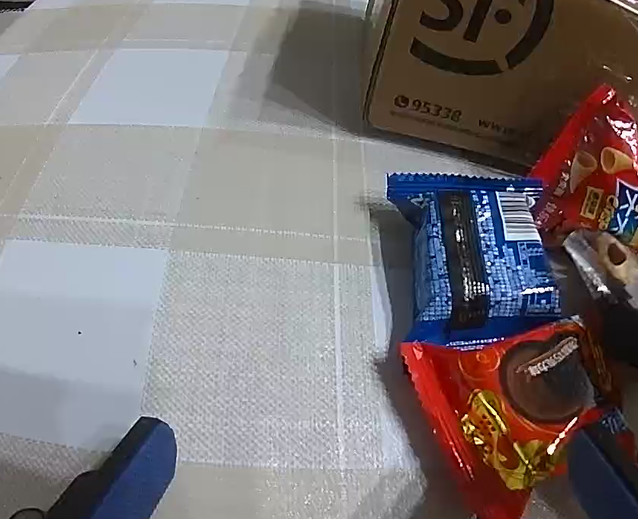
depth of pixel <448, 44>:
21.3 centimeters
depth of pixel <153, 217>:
21.1 centimeters
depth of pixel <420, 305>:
18.4 centimeters
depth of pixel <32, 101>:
25.4 centimeters
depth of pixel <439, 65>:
22.3 centimeters
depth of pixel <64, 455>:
14.4 centimeters
